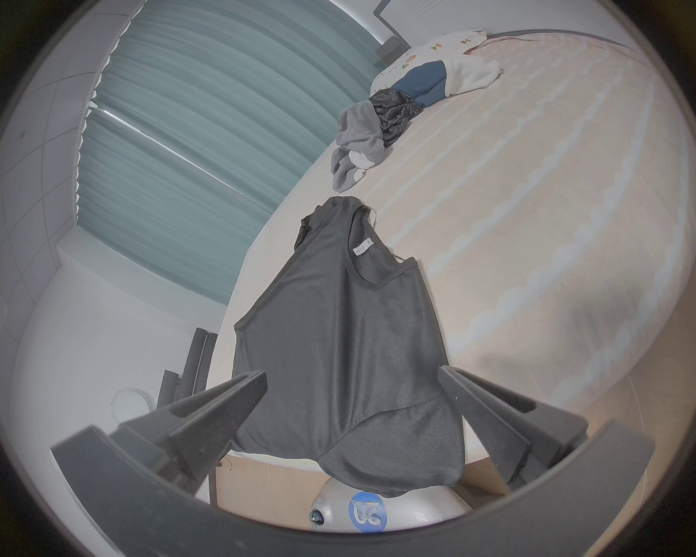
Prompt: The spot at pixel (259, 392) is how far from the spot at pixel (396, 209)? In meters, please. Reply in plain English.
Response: The spot at pixel (396, 209) and the spot at pixel (259, 392) sit about 0.278 m from each other.

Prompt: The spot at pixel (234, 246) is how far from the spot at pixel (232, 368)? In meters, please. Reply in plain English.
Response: The spot at pixel (232, 368) and the spot at pixel (234, 246) sit about 1.702 m from each other.

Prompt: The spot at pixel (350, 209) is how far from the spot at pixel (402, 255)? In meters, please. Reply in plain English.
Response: The spot at pixel (402, 255) and the spot at pixel (350, 209) sit about 0.167 m from each other.

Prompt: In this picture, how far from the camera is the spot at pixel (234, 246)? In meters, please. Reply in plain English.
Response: The estimated depth of the spot at pixel (234, 246) from the camera is 1.834 m.

